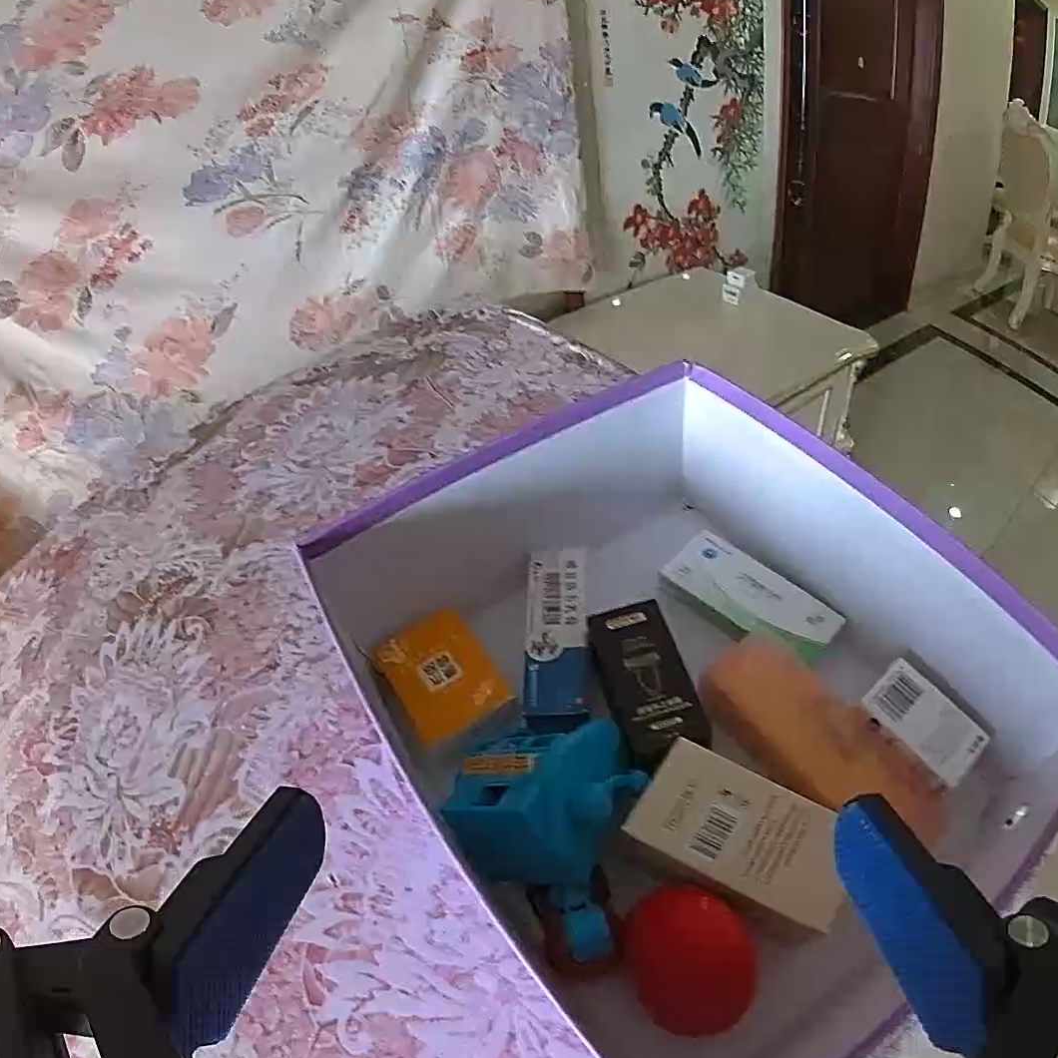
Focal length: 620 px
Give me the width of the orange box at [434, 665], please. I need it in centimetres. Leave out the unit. 5.1
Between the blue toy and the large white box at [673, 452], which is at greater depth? large white box
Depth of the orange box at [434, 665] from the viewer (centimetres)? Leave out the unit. 31.7
